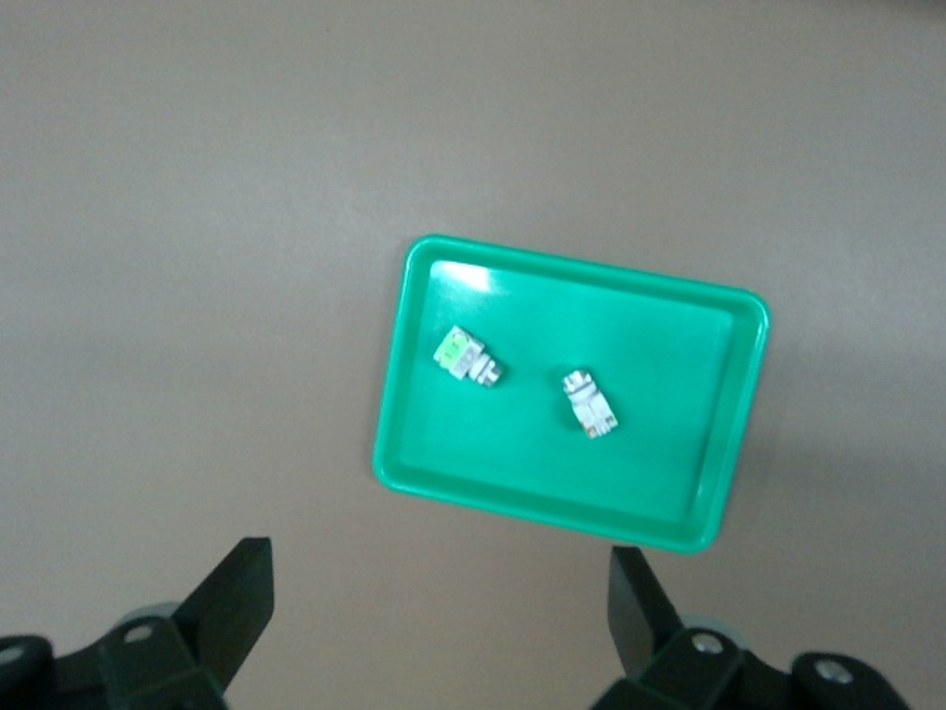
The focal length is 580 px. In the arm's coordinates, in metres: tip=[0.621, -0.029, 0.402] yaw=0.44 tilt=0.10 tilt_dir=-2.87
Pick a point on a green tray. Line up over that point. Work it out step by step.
Green tray: pixel (429, 444)
Where the gripper would land: (508, 394)
Offset right in the image ≈ -0.082 m
Offset up in the image ≈ -0.051 m
Image right, in the arm's axes = (cos(yaw), sin(yaw)) = (cos(0.44), sin(0.44)) = (0.905, 0.426)
Image up, in the arm's axes = (-sin(yaw), cos(yaw)) = (-0.426, 0.905)
Move = offset right · image right + offset up · image up = -0.082 · (0.905, 0.426) + (-0.051) · (-0.426, 0.905) = (-0.052, -0.081) m
New position = tip + move = (0.621, -0.029) + (-0.052, -0.081) = (0.569, -0.110) m
Distance to move = √((-0.052)² + (-0.081)²) = 0.096 m
Already lined up (within 0.02 m)? 0.096 ≥ 0.02, so no
